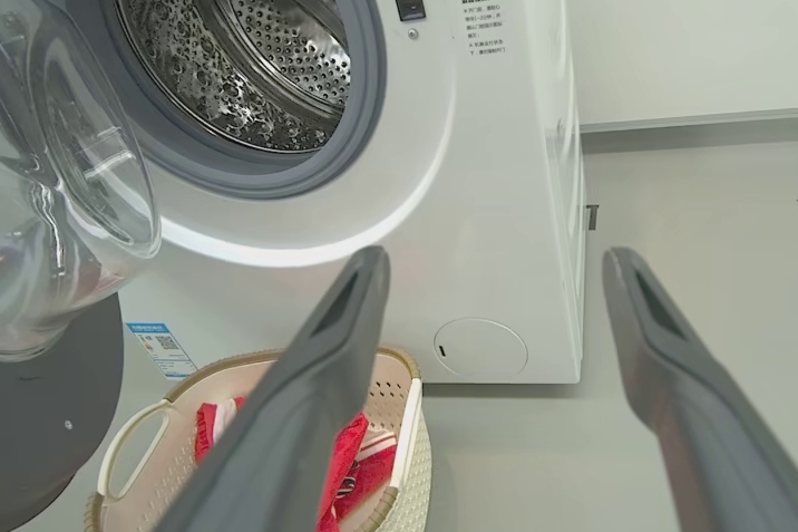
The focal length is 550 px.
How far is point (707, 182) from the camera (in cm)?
90.2
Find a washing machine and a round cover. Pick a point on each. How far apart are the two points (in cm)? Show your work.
Washing machine: at (498, 181), depth ~ 45.8 cm
Round cover: at (480, 347), depth ~ 57.0 cm
Gap across the image ~ 16.7 cm
Depth gap = 57.0 - 45.8 = 11.2 cm
Total distance = sqrt(gap across the image**2 + depth gap**2) = sqrt(16.7**2 + 11.2**2) = 20.1 cm
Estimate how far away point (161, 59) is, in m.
0.502
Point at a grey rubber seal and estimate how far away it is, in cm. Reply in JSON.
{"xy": [362, 37], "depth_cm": 41.9}
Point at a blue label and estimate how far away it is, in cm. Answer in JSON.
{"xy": [155, 349], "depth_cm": 69.1}
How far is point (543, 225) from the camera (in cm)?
47.3
